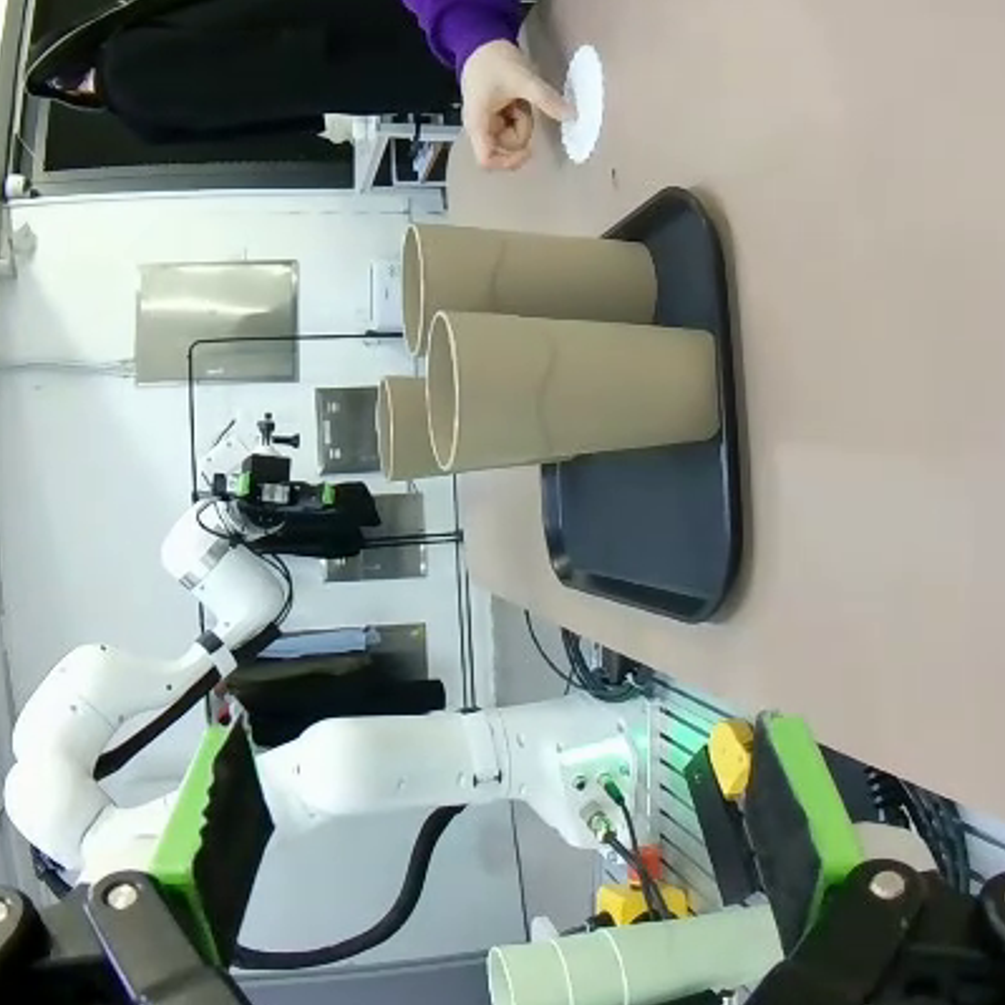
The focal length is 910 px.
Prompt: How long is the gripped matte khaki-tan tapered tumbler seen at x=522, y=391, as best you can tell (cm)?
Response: 16.6

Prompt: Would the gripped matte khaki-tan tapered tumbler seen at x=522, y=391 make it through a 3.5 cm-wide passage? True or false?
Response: false

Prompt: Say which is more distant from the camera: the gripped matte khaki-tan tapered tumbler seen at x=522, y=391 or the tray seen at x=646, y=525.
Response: tray

